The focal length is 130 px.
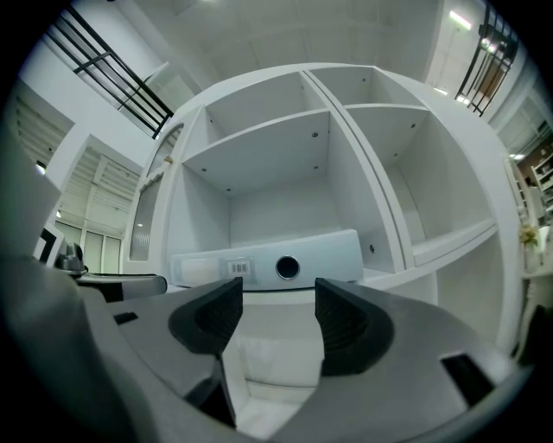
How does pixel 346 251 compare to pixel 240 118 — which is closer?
pixel 346 251

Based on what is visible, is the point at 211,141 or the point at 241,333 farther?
the point at 211,141

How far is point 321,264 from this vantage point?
14.1 cm

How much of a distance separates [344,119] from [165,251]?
0.451 m

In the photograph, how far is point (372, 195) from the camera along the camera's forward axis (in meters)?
0.156

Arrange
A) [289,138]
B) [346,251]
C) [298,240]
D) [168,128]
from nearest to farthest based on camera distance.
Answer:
[346,251] < [298,240] < [289,138] < [168,128]

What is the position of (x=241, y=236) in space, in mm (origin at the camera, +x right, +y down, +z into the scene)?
(-134, 68, 462)

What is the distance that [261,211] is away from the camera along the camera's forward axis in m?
0.467

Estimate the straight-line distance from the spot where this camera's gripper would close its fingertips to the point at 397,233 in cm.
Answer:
16.4

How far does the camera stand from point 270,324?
13.80 inches

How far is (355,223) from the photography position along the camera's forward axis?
24.5 cm

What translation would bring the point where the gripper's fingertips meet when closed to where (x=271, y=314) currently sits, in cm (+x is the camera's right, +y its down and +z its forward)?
(-1.4, 25.3, 25.3)

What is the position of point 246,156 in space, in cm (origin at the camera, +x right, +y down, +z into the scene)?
(-8.4, -16.4, 32.3)

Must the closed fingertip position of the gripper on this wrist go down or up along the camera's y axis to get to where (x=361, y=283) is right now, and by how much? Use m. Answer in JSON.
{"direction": "down", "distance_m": 0.024}

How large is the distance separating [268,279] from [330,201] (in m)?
0.343

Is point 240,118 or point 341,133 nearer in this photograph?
point 341,133

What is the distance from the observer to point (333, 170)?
1.107 feet

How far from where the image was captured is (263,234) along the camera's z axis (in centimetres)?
44.2

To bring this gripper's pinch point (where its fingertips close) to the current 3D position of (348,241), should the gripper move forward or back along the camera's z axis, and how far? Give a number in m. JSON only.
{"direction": "forward", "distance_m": 0.032}

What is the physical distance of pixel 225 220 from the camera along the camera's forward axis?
1.543 ft

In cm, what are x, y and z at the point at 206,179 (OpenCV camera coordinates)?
(-23.4, -12.6, 38.7)

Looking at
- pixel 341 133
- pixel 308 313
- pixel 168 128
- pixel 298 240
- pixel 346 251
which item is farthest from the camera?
pixel 168 128

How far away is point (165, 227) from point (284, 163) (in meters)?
0.349

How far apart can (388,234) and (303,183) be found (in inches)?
13.86

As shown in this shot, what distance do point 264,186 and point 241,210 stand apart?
0.423 ft

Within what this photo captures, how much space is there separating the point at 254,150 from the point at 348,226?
302 mm

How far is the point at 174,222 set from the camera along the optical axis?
0.260 meters
